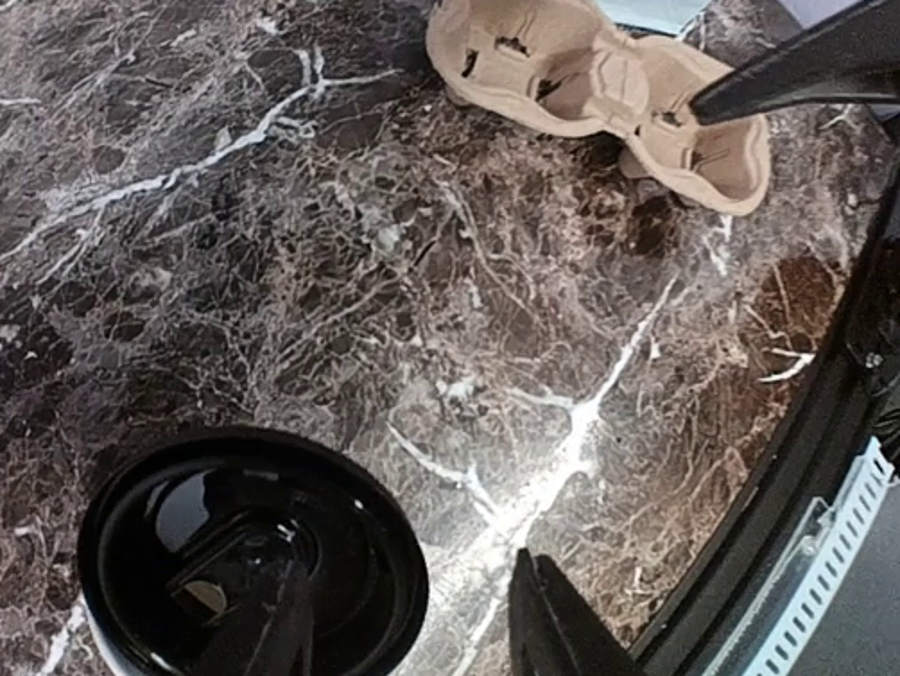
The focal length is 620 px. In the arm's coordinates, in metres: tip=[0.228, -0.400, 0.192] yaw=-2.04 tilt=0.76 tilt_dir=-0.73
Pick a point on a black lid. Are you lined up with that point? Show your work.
Black lid: at (230, 504)
Spot straight below the gripper: (360, 542)
Error right in the image ≈ -0.032 m
Error up in the image ≈ 0.008 m
Image right, in the arm's axes = (cos(yaw), sin(yaw)) = (cos(-2.04), sin(-2.04)) = (-0.452, -0.892)
Image up, in the arm's axes = (-sin(yaw), cos(yaw)) = (0.892, -0.452)
Move = error right × image right + error up × image up = -0.032 × (-0.452, -0.892) + 0.008 × (0.892, -0.452) = (0.022, 0.025) m
New position = tip + move = (0.228, -0.400) + (0.022, 0.025) = (0.250, -0.375) m
Distance to move = √(0.022² + 0.025²) = 0.033 m
Lined up (within 0.02 m)? 0.033 ≥ 0.02, so no
